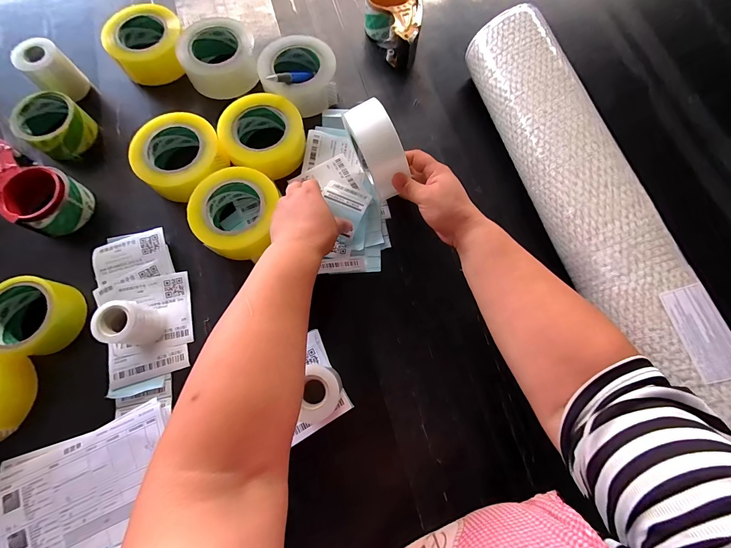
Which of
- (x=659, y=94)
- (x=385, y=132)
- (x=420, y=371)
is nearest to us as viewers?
(x=385, y=132)

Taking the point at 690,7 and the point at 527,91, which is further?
the point at 690,7

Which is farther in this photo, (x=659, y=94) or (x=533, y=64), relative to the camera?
(x=659, y=94)

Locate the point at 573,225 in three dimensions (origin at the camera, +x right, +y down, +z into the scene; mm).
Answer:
(265, -63, 399)

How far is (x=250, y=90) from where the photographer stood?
524 millimetres

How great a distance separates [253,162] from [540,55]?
0.434m

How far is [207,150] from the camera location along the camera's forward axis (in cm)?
45.8

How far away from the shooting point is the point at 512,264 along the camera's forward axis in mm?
337

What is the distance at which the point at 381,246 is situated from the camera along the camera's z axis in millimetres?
461

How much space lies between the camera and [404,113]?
0.538 m

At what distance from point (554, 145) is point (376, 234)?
263 millimetres

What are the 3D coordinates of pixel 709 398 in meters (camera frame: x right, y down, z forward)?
(0.354, 0.128, 0.321)

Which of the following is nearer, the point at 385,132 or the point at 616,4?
the point at 385,132

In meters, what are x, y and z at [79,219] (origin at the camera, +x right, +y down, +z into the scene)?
(-0.422, -0.080, 0.460)

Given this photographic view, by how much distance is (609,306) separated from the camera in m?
0.379

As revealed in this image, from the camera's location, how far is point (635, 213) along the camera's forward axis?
1.215 ft

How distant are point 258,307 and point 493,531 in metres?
0.277

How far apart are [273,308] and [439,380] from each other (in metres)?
0.254

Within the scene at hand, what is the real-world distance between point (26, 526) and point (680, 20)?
1348 millimetres

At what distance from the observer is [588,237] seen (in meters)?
0.388

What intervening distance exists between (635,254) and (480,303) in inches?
7.36

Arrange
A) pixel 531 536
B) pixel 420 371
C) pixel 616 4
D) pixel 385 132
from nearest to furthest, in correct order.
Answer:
pixel 531 536
pixel 385 132
pixel 420 371
pixel 616 4

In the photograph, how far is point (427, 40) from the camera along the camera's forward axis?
1.895 ft
